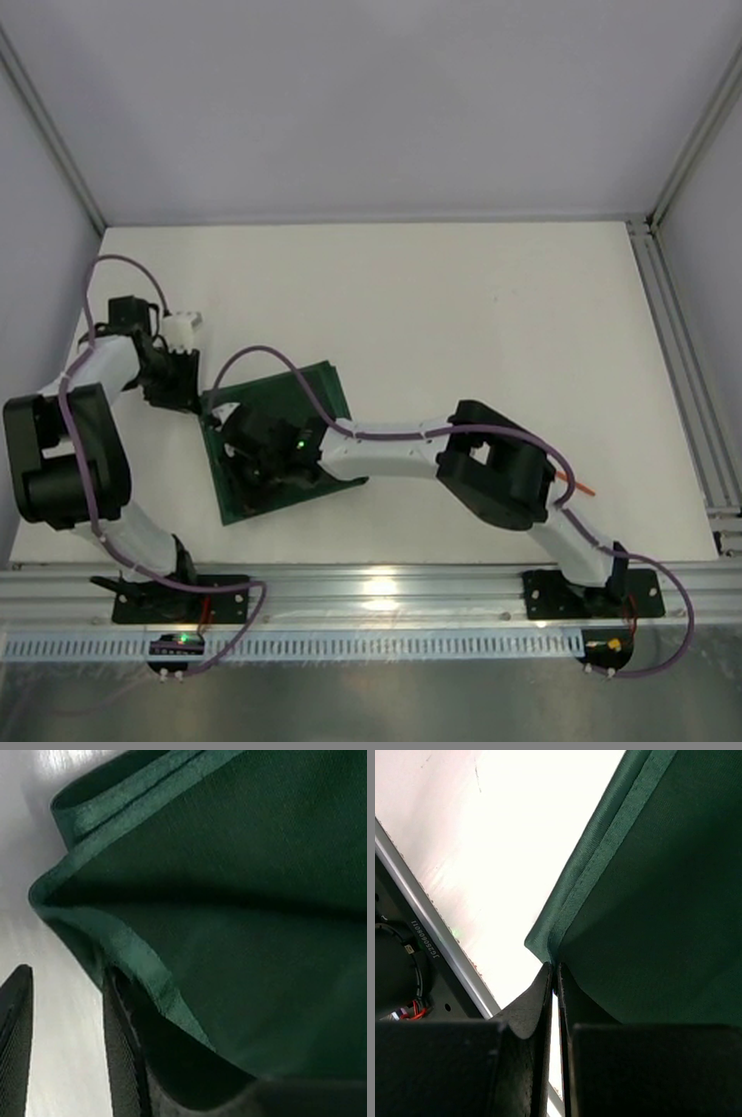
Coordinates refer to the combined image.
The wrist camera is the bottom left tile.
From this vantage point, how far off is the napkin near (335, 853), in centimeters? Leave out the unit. 17.8
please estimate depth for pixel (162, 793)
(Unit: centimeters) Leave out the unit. 14.4
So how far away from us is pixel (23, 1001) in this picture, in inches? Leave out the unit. 4.5
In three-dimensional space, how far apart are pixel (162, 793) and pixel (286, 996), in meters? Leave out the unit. 0.083
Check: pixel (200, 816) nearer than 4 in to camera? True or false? False.
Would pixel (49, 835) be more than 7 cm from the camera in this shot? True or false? True.
